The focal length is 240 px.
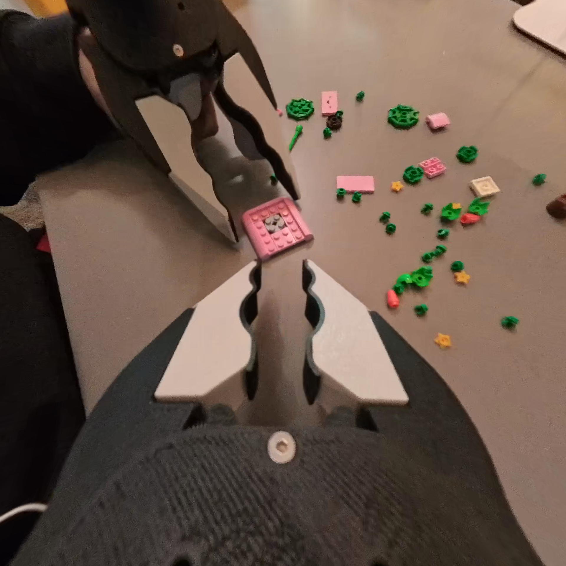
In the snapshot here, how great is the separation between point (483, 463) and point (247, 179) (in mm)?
235

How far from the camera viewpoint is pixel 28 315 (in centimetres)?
17.4

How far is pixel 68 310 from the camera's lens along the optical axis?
191mm

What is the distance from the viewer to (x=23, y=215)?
546mm

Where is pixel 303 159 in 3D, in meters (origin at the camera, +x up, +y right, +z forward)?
(0.119, 0.020, 0.229)

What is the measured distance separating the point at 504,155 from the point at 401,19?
231mm

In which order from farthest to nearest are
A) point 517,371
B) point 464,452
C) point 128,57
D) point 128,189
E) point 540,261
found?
1. point 128,189
2. point 540,261
3. point 517,371
4. point 128,57
5. point 464,452

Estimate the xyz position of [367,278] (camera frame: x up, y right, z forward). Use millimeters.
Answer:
(3, 65, 184)

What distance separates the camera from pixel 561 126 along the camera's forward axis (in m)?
0.220

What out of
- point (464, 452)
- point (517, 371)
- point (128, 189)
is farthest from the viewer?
point (128, 189)

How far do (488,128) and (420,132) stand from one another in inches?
2.46

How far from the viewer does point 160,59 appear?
13.9 cm

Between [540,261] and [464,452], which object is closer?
[464,452]

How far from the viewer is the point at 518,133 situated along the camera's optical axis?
0.221 meters

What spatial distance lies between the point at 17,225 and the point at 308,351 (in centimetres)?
30.2

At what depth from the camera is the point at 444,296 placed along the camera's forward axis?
0.175 metres

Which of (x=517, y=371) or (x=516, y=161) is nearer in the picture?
(x=517, y=371)

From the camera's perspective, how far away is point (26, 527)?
13.0cm

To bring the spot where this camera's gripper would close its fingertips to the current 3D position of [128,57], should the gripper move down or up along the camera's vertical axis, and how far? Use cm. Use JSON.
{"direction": "up", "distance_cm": 11.2}

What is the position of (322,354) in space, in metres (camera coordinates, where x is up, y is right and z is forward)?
(-0.023, 0.013, 0.075)

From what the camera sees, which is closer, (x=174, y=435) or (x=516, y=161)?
(x=174, y=435)

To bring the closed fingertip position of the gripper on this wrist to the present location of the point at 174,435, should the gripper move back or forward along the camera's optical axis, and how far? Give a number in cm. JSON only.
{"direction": "back", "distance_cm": 9.7}

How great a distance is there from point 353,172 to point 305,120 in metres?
0.084

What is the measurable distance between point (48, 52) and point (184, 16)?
13.8 cm

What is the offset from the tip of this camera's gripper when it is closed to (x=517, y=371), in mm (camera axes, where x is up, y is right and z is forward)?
(-72, 153, 2)

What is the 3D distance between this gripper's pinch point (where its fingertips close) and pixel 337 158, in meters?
0.138

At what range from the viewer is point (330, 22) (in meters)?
0.302
